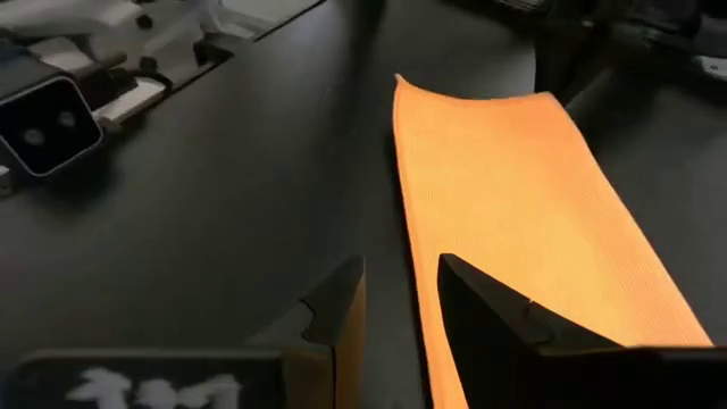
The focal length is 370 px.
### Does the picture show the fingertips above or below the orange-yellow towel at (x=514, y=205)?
Below

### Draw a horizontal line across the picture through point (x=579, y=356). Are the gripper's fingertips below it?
No

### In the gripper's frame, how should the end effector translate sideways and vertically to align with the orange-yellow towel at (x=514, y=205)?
8.5 cm right; 2.7 cm down

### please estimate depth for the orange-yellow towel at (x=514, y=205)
Around 23.6 cm

